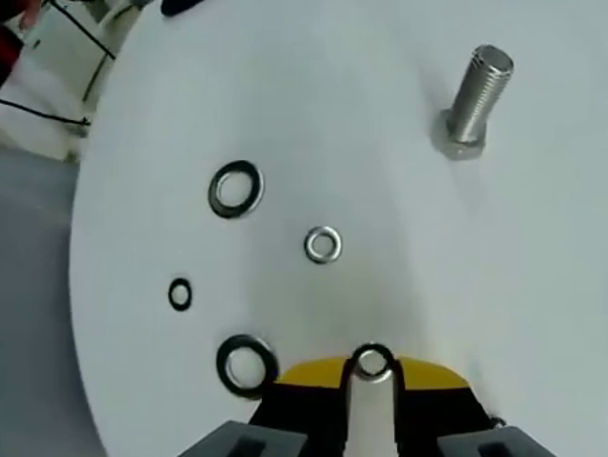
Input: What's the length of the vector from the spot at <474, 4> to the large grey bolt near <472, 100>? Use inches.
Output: 7.4 in
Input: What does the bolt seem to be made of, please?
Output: It seems to be made of shiny, silver-coloured metal.
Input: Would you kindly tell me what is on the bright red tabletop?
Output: The tabletop is actually white, and it has a bolt and several rings on it.
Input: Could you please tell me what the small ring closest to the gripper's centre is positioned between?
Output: It is between the two black and yellow fingers of the gripper.
